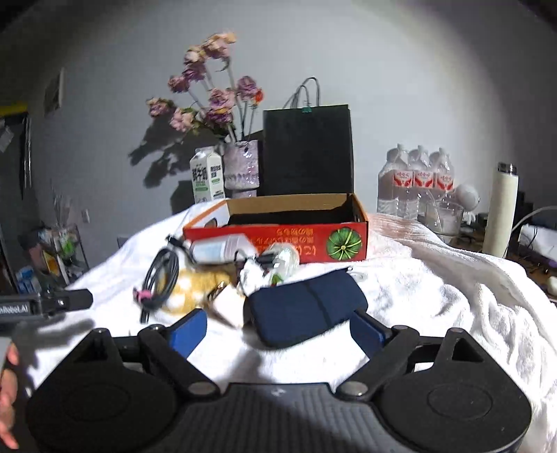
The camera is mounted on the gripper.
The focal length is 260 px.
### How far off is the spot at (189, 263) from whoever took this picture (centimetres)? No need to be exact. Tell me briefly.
Maybe 33 centimetres.

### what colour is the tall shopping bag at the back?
The shopping bag is black.

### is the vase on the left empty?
No, the vase has pink and purple flowers in it.

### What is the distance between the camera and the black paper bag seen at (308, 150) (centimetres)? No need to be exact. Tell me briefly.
That's 64 centimetres.

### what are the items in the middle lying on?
a rumpled white cloth

